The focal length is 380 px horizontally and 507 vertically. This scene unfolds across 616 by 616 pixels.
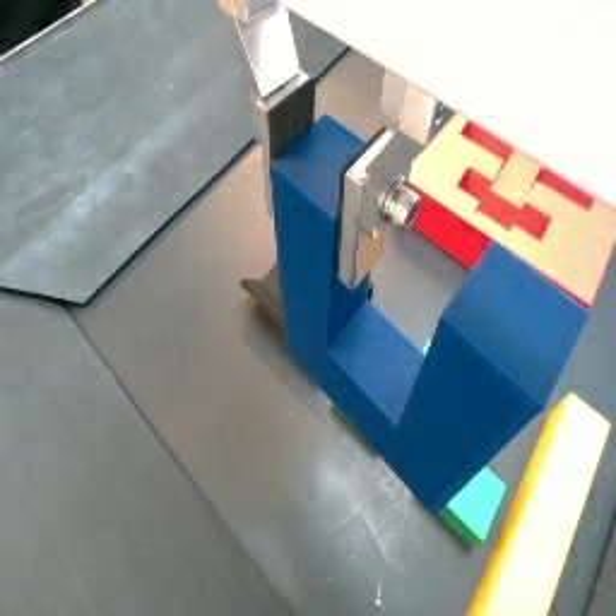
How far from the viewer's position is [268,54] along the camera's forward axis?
12.2cm

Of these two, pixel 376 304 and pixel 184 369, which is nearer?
pixel 184 369

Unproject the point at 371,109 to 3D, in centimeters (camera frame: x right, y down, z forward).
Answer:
(11.2, -23.6, 59.2)

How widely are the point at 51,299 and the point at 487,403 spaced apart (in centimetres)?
49.0

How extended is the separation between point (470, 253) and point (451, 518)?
0.23 meters

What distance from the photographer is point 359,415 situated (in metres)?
0.18

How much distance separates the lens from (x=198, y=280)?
467mm

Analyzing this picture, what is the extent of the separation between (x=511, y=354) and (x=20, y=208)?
0.50 m

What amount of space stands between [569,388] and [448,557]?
195 millimetres

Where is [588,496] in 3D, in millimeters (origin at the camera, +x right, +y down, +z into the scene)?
(273, 135, 354)

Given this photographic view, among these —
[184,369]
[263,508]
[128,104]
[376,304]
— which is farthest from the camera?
[128,104]

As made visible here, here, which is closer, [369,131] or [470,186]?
[470,186]

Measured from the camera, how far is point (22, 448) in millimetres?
302

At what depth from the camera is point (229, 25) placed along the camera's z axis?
0.55 m

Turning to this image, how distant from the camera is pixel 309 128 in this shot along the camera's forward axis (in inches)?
5.50

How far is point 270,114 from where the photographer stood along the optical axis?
0.12 metres

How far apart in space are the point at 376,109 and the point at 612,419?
43.3cm

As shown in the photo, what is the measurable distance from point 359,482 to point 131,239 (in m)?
0.35

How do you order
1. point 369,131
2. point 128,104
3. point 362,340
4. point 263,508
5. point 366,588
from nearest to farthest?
point 362,340, point 366,588, point 263,508, point 128,104, point 369,131

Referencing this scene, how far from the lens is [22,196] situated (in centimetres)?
41.8

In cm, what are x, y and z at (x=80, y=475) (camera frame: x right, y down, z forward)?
(-18.4, 10.5, 31.0)

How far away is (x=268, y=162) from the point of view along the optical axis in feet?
0.45

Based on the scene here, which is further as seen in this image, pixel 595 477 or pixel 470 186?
pixel 470 186
